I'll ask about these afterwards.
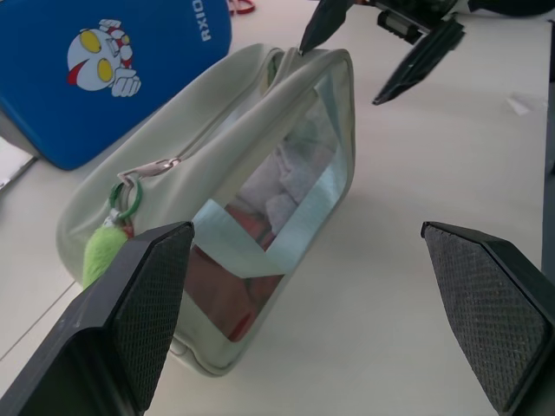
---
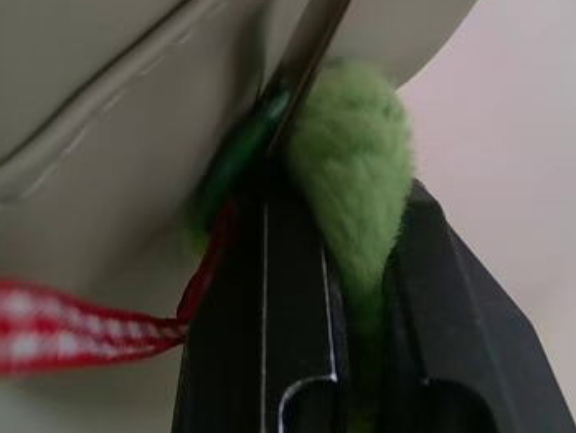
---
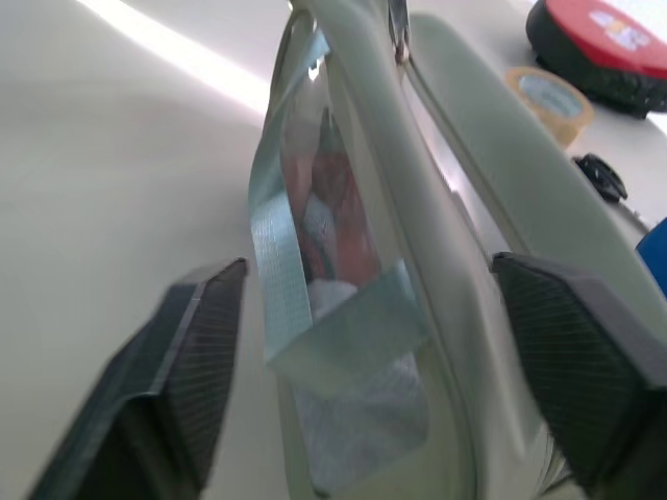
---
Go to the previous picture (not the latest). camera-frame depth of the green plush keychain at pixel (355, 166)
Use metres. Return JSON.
{"result_m": 0.071}
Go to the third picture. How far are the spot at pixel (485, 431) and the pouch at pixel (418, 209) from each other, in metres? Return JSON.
{"result_m": 0.051}
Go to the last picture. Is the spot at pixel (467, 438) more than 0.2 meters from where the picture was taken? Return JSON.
{"result": false}
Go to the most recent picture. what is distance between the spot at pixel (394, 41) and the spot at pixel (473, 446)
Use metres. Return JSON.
{"result_m": 0.125}
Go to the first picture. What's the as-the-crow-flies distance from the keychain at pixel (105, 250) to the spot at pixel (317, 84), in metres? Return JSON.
{"result_m": 0.176}
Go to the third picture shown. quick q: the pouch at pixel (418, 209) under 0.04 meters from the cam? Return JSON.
{"result": false}
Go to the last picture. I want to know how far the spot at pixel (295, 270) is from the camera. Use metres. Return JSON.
{"result_m": 0.154}
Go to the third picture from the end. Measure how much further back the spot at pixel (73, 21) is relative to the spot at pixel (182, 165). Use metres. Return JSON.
{"result_m": 0.173}
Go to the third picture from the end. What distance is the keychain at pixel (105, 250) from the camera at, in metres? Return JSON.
{"result_m": 0.161}
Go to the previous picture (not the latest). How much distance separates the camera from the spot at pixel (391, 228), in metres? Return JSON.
{"result_m": 0.069}
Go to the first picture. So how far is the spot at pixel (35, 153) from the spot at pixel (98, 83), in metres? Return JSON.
{"result_m": 0.113}
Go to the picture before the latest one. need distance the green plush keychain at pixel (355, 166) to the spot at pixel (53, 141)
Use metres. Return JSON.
{"result_m": 0.032}
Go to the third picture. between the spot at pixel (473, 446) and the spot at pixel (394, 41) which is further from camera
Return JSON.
{"result": "spot at pixel (394, 41)"}
